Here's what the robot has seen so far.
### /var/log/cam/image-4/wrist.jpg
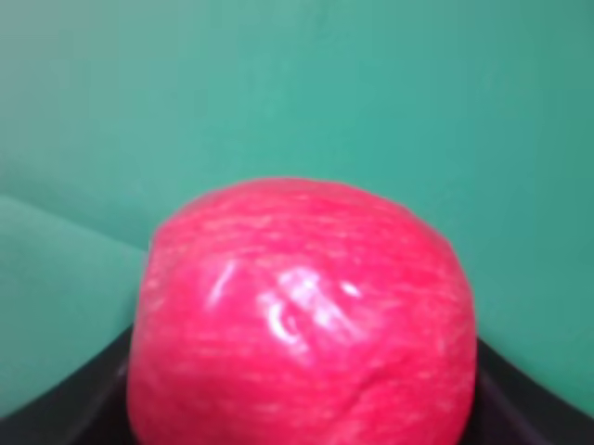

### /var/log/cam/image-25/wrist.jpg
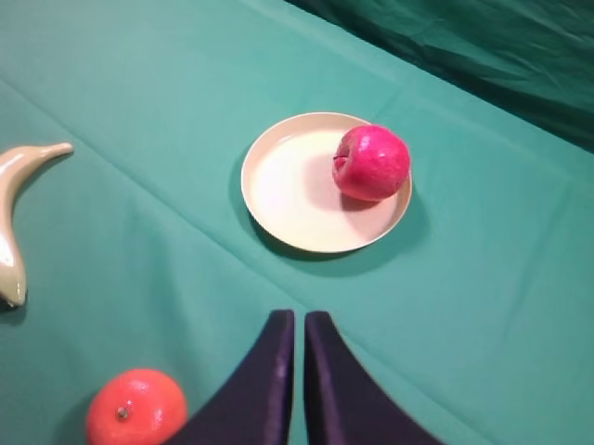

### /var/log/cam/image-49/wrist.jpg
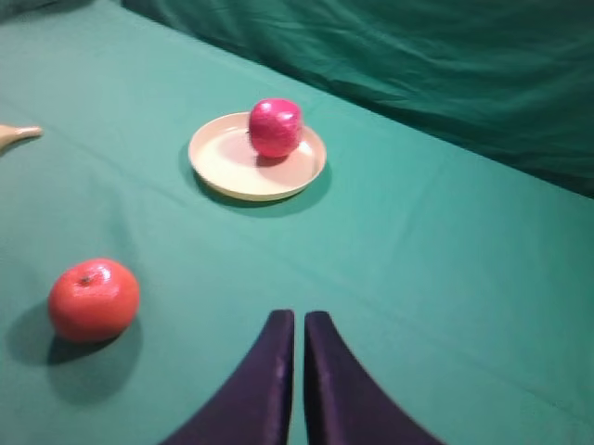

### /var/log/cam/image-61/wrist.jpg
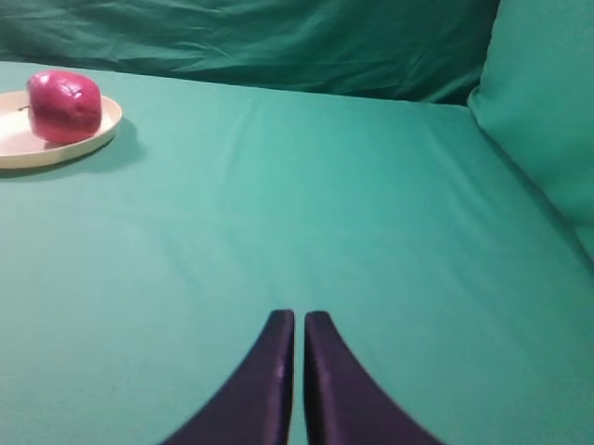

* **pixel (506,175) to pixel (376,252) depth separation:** 12.5 cm
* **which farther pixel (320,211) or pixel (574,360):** Pixel (320,211)
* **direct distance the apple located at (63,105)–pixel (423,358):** 42.7 cm
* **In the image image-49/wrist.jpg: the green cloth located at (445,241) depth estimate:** 57.2 cm
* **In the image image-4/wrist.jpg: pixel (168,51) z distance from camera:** 17.6 cm
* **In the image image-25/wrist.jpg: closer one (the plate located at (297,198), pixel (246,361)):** Pixel (246,361)
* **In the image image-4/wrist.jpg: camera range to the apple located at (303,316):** 7.0 cm
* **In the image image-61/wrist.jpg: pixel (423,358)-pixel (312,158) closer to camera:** Pixel (423,358)
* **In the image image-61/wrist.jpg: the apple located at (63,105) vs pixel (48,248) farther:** The apple located at (63,105)
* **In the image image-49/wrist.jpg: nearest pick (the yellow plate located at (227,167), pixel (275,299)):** Pixel (275,299)
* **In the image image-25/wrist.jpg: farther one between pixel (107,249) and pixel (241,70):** Pixel (241,70)
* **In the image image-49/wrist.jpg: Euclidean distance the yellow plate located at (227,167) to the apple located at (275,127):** 9.0 cm
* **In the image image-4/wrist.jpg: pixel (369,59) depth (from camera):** 17.7 cm
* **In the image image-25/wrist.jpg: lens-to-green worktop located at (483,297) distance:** 45.1 cm
